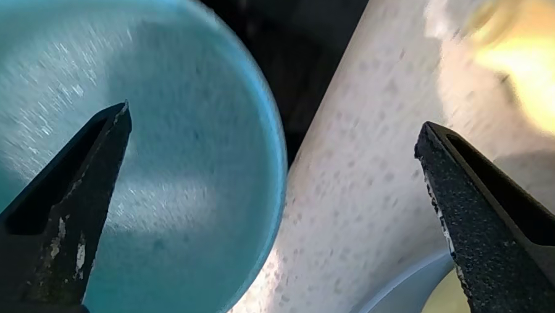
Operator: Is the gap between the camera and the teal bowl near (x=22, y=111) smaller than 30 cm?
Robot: Yes
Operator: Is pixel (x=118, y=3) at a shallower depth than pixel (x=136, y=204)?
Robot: Yes
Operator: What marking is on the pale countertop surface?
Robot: Small speckles
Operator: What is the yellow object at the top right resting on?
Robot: The speckled countertop
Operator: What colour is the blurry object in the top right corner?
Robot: Yellow
